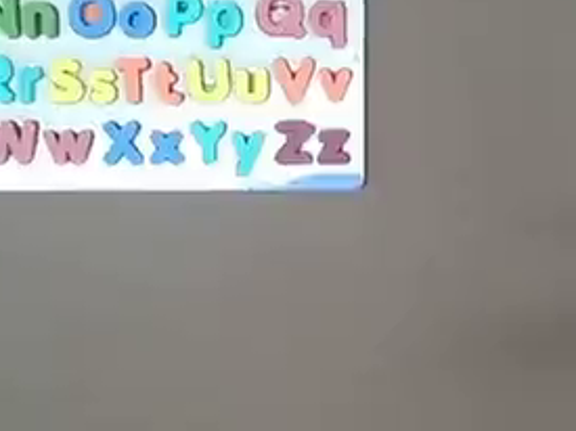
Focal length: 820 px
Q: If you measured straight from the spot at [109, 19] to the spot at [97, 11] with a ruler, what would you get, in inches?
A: roughly 0.4 in
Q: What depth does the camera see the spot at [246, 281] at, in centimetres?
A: It's roughly 63.1 cm from the lens.
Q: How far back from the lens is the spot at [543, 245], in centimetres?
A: 59.4 cm.
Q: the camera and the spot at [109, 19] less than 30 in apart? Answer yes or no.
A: yes
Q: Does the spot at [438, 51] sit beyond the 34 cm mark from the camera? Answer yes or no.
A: yes
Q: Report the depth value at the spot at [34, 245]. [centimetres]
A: That's 65.4 cm.
